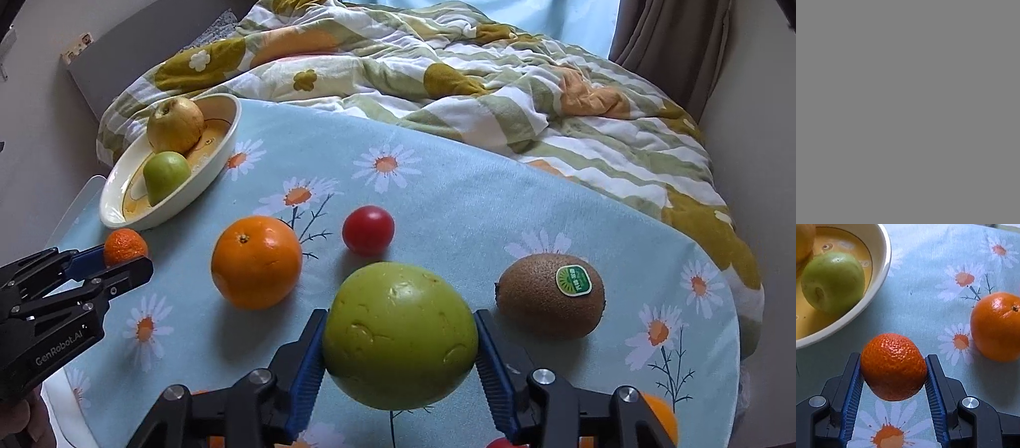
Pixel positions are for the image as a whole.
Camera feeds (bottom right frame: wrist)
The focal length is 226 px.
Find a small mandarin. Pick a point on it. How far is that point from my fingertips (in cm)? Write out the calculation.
Where the fingertips would meet: at (894, 361), depth ~ 13.1 cm
Small mandarin: at (893, 366), depth ~ 10.0 cm
Forward = object depth - fingertip depth = 10.0 - 13.1 = -3.1 cm
Right of the fingertips ~ 0.0 cm
Down from the fingertips ~ -0.6 cm
Total distance = sqrt(forward**2 + right**2 + down**2) = sqrt((-3.1)**2 + 0.0**2 + (-0.6)**2) = 3.2 cm
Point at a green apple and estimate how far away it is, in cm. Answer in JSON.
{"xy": [832, 282], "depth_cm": 16.4}
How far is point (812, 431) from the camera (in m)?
0.062
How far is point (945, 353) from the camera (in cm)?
18.3
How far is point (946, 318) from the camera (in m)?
0.204
